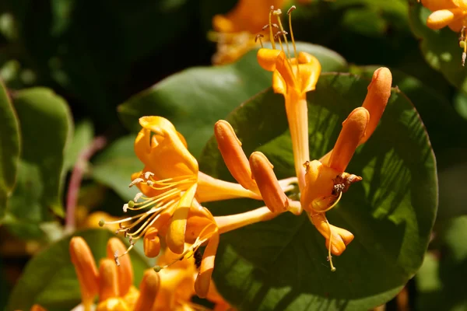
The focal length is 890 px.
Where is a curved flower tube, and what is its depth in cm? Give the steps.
Position in the image: (293, 88)
Edge pixels: (279, 10), (303, 186)
Apparent size = √((303 − 279)² + (186 − 10)²) = 178 px
Real size ≈ 3.7 cm
Depth = focal length × real size ÷ apparent size = 890 × 3.7 ÷ 178 = 18.5 cm
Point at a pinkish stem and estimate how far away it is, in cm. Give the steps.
Position in the image: (79, 178)
Edge pixels: (65, 228), (98, 136)
Apparent size = √((98 − 65)² + (228 − 136)²) = 98 px
Real size ≈ 2.9 cm
Depth = focal length × real size ÷ apparent size = 890 × 2.9 ÷ 98 = 26.3 cm
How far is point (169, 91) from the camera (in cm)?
22.3
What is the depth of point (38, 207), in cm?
24.3
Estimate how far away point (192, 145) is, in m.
0.224
